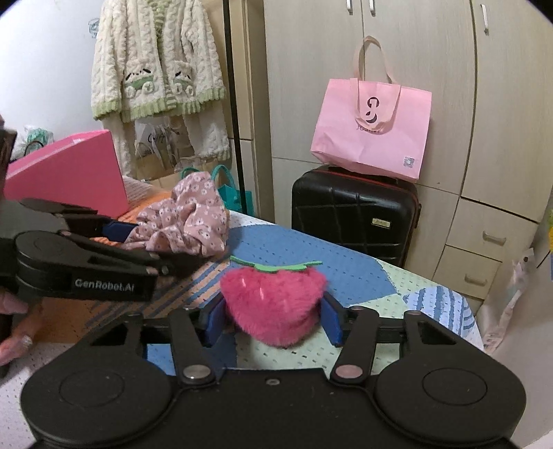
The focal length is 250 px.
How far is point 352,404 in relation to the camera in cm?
4.6

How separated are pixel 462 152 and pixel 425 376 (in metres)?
0.81

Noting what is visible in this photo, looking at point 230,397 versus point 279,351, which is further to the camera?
point 279,351

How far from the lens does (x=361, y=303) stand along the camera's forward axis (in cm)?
16.8

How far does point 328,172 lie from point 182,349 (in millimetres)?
732

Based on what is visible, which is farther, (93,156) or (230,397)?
(93,156)

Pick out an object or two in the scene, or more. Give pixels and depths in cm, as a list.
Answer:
- hanging cardigan (155,66): 73.2 cm
- fuzzy pink strawberry plush (273,304): 11.9 cm

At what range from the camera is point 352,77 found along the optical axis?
651 mm

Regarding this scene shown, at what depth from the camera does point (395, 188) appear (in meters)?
0.62

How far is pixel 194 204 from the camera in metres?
0.19

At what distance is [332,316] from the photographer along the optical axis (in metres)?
0.11

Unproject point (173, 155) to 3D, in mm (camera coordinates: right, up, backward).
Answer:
(-566, 490, -1359)

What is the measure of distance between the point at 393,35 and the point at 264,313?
82.1cm

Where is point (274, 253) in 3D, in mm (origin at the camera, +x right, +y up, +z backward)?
(3, -11, -217)

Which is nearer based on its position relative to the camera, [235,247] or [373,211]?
[235,247]

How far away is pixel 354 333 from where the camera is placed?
7.9 cm

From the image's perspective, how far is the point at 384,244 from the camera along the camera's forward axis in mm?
632

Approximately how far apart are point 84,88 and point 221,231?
1.54m
